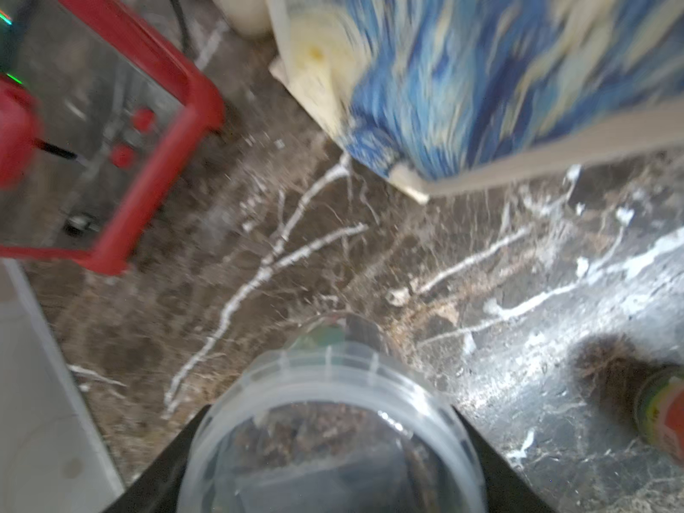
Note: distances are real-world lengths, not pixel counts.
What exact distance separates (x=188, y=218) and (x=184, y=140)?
0.210 ft

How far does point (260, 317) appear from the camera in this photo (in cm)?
23.5

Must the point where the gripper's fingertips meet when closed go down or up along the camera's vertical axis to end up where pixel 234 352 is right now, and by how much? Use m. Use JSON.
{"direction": "down", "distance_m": 0.025}

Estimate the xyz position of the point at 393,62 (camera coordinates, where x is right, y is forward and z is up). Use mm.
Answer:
(27, 153, 96)

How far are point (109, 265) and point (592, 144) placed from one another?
302 mm

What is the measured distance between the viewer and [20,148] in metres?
0.128

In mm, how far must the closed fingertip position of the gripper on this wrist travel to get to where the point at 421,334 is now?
133

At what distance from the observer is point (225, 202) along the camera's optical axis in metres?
0.244

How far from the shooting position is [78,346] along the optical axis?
26.8cm

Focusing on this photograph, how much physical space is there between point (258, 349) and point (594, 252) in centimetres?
24.9

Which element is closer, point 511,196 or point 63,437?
point 511,196

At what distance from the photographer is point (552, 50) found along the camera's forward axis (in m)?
0.091

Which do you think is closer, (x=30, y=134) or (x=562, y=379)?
(x=30, y=134)

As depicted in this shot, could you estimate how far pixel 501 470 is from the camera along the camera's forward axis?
2.70 inches

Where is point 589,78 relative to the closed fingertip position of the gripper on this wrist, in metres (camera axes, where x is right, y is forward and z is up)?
(0.075, -0.010, 0.098)

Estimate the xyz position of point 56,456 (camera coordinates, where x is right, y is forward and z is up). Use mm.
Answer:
(-281, 268, -184)

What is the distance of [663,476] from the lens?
187 millimetres

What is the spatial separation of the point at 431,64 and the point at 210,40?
219 mm

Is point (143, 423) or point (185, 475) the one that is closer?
point (185, 475)

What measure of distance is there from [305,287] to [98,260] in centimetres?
16.7

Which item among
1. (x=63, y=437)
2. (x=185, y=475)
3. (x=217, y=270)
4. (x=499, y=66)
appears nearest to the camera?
(x=185, y=475)

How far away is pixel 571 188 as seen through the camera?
0.200m

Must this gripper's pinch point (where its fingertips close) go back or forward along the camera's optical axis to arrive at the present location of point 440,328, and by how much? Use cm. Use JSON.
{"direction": "forward", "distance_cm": 11.6}

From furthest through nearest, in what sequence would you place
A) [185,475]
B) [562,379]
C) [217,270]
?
[217,270] > [562,379] > [185,475]

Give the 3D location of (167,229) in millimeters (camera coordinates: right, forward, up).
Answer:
(-159, 253, 23)

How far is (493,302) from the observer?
206 millimetres

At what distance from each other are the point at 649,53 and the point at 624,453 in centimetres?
22.7
